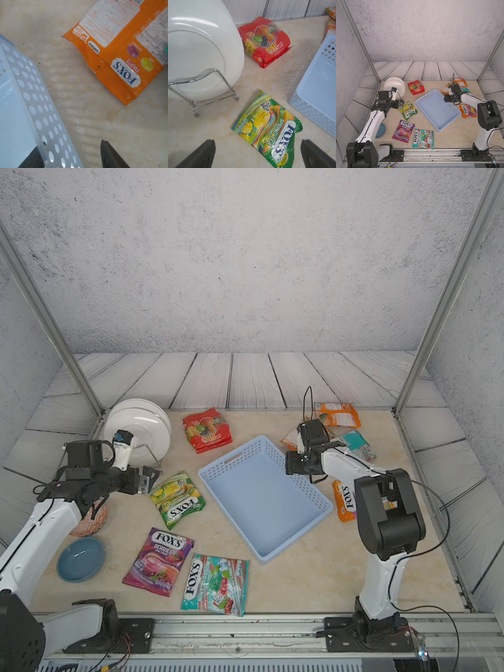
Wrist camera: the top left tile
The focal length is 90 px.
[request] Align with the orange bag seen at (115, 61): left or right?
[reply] To reach the orange bag seen at (115, 61), the hand has to go right.
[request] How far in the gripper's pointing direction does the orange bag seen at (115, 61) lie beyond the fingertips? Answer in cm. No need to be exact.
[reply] Measured along the approach axis, the fingertips are short of the orange bag seen at (115, 61) by 7 centimeters.
